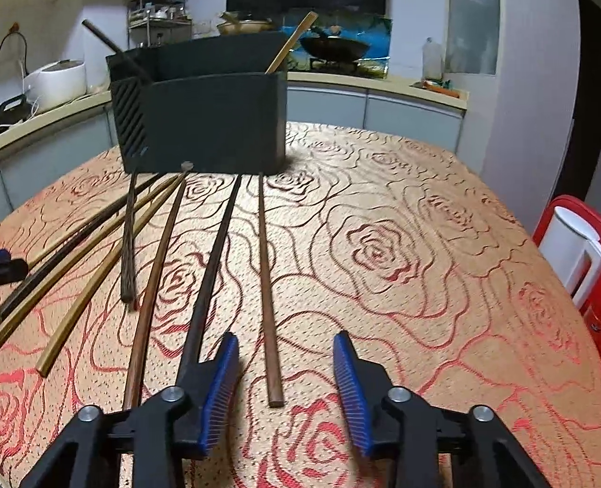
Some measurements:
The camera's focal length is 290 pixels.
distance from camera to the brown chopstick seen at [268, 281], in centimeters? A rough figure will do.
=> approximately 17cm
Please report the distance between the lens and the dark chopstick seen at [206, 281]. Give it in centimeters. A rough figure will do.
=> approximately 17cm
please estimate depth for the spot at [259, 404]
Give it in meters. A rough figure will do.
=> approximately 0.11m
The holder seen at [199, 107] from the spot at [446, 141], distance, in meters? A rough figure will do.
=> approximately 1.03m
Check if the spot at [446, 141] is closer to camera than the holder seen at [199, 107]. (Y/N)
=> N
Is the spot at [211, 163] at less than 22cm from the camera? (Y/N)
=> N
